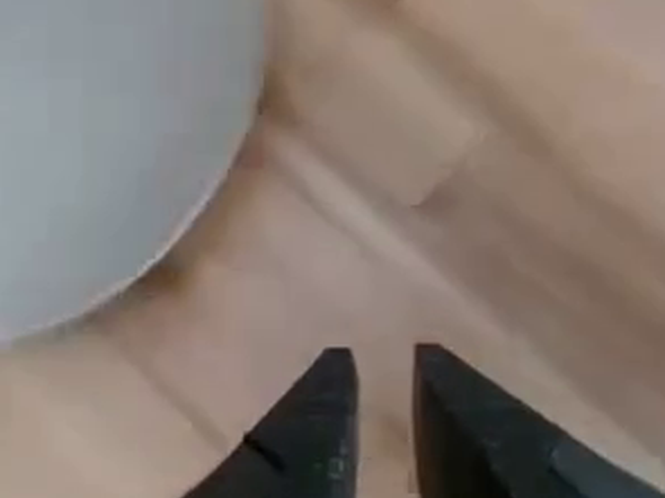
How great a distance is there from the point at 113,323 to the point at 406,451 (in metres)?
0.111

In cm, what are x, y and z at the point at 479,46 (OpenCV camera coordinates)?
(4.9, -6.8, 24.5)

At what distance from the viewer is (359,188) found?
24.8 centimetres

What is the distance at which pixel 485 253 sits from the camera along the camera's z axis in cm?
24.0

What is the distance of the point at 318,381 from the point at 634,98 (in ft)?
0.618

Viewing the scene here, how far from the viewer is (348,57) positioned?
0.825ft

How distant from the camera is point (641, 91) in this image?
23.6 cm

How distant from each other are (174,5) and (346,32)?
0.064 m

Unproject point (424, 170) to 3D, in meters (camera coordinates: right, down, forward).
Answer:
(0.031, -0.026, 0.245)

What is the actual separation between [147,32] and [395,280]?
127 mm

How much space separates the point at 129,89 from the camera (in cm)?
26.3

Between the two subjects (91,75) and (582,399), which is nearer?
(582,399)

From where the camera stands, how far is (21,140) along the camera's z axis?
0.878 feet

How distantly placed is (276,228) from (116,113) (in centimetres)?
7.4

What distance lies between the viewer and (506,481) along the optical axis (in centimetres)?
6.6

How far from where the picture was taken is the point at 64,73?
0.267 meters

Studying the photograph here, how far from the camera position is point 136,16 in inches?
10.42

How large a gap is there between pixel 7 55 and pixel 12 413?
0.133m

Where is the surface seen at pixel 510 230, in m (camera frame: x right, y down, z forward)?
(0.058, -0.006, 0.239)
